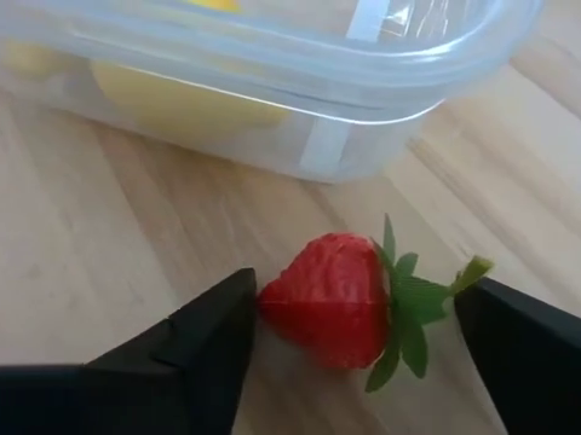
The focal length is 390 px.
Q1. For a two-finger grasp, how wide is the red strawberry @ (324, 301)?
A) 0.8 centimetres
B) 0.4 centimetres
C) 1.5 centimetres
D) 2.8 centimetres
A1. D

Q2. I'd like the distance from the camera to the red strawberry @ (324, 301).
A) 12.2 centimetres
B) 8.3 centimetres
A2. B

